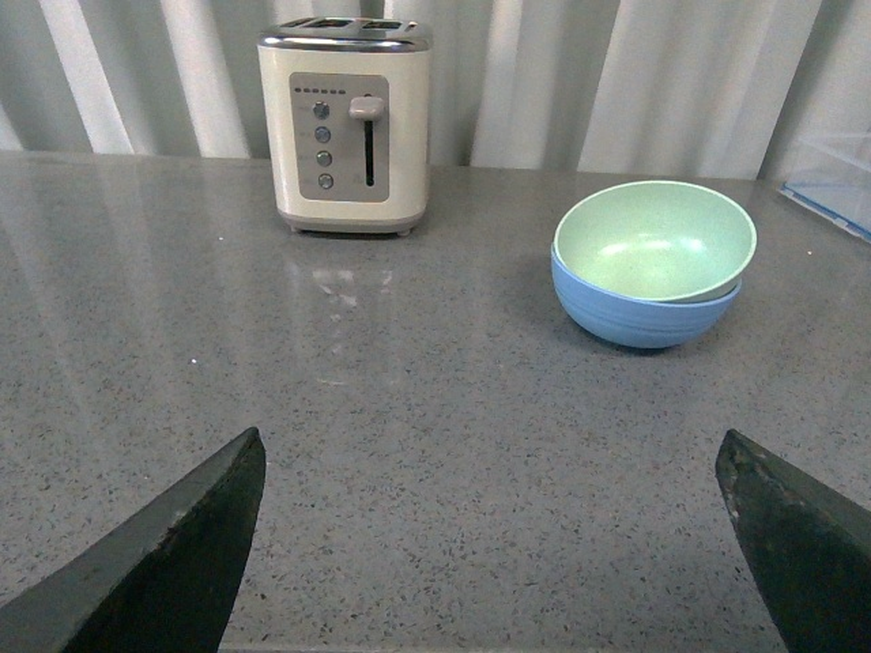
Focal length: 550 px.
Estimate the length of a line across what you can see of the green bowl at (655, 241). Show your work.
Physical size ≈ 13.2 cm
Opposite edges: (556, 236), (754, 245)
Apparent size = √((754 - 556)² + (245 - 236)²) = 198 px
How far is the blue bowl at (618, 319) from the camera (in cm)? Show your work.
Physical size ≈ 10.9 cm
Opposite edges: (556, 291), (717, 320)
Apparent size = √((717 - 556)² + (320 - 291)²) = 164 px
Depth = focal length · physical size / apparent size = 550 · 10.9 / 164 = 36.6 cm
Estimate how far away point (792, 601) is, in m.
0.082
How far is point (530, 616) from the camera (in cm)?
22.4
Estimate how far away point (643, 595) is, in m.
0.234
